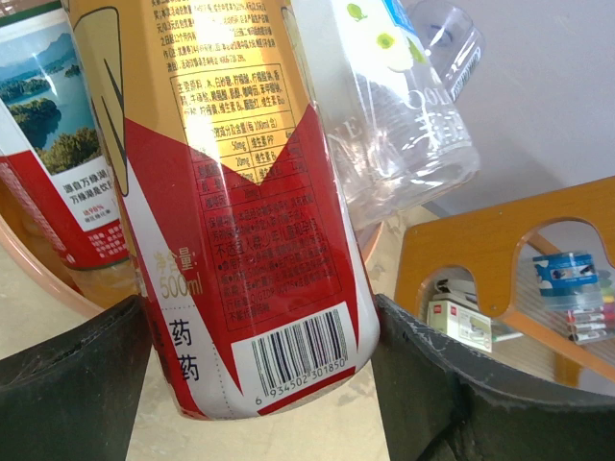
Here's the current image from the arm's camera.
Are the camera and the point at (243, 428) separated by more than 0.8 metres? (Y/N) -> N
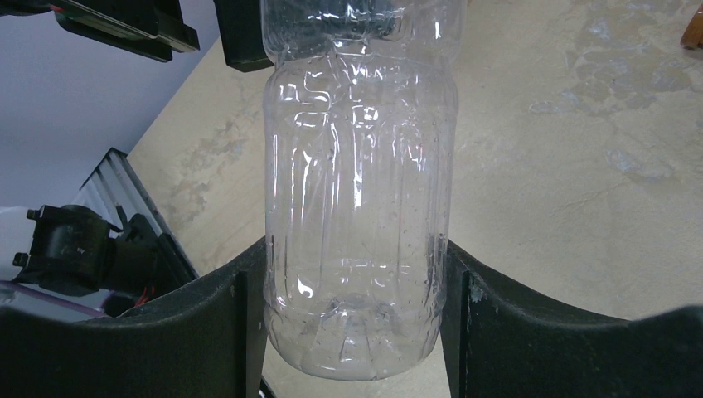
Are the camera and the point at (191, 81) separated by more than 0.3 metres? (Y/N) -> Y
